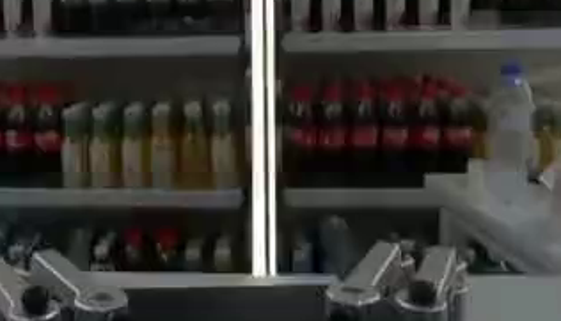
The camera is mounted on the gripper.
**Question:** What is the depth value of pixel (114, 16) in meters? Reply in plain English.
**Answer:** Maybe 1.37 m.

**Question:** In this image, is pixel (7, 86) over 3 m away from the camera? (Y/N)
**Answer:** N

**Question:** For pixel (371, 38) and pixel (480, 197), which is farther from the camera? Reply in plain English.
**Answer:** Pixel (371, 38) sits farther back.

**Question:** Does pixel (460, 54) or pixel (233, 29) sit farther from the camera? Reply in plain English.
**Answer:** Pixel (460, 54), it's more distant.

**Question:** Estimate the distance that separates pixel (114, 16) and pixel (233, 29). Measure in meters. Reply in plain English.
**Answer:** It comes to 0.29 m.

